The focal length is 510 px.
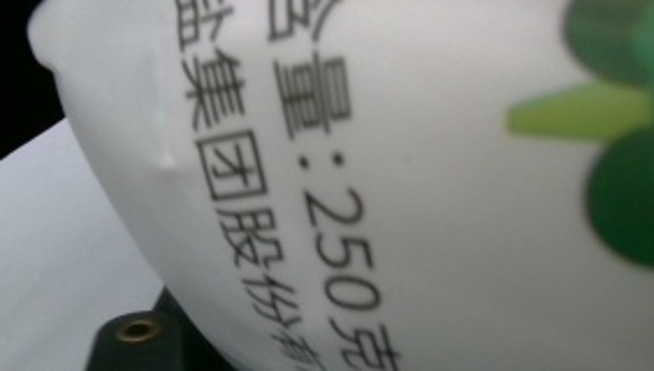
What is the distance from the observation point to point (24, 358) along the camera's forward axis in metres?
0.209

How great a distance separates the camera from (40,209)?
11.41 inches

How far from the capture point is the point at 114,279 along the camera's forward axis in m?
0.229

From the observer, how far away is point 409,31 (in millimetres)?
48

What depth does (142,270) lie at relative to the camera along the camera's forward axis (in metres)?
0.227

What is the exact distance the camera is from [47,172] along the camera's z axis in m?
0.318

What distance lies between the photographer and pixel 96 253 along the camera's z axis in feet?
0.806

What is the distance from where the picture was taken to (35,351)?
210 millimetres

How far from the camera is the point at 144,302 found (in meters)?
0.211
